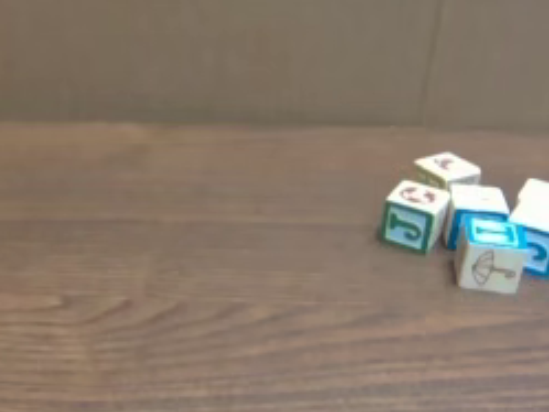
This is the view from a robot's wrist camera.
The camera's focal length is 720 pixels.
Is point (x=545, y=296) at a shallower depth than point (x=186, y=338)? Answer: No.
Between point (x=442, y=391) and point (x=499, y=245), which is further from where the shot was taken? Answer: Point (x=499, y=245).
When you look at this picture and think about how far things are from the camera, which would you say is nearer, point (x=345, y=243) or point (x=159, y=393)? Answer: Point (x=159, y=393).
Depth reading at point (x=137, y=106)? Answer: 24.5 in.
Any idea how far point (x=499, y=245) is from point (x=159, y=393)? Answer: 8.0 in.
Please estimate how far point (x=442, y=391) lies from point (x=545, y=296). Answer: 4.2 in.
